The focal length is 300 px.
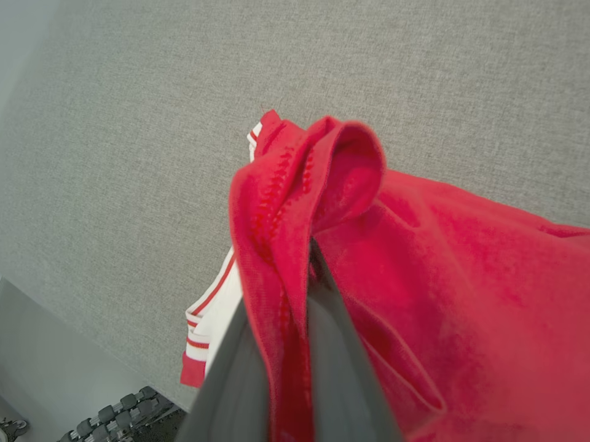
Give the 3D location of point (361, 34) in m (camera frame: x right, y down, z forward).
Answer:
(0.049, -0.137, 0.221)

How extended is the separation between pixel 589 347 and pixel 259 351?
16.8 centimetres

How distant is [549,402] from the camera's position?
0.462 feet

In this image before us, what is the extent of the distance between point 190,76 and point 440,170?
218mm

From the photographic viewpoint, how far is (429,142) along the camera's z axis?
19.2cm

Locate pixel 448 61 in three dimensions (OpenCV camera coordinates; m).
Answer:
(0.100, -0.104, 0.199)

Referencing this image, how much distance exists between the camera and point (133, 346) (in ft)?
0.830

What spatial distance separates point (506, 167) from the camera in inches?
6.98

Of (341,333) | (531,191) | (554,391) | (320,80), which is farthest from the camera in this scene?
(320,80)

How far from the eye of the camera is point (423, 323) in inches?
6.44

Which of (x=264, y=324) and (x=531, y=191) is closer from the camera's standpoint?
(x=264, y=324)

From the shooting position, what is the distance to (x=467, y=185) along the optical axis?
0.181 meters

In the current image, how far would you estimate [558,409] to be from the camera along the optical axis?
0.140 metres

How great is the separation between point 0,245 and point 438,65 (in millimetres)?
477

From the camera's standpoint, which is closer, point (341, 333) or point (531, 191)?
point (341, 333)

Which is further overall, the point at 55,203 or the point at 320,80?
the point at 55,203

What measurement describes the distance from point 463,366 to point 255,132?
18.4 cm

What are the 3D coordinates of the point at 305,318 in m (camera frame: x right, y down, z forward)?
(0.002, 0.023, 0.072)

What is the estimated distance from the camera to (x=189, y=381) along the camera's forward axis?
0.674ft

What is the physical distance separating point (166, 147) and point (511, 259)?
0.254m

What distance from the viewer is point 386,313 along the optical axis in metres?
0.169

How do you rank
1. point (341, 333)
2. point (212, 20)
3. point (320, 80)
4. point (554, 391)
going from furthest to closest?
point (212, 20), point (320, 80), point (554, 391), point (341, 333)

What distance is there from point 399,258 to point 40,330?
35.18 inches
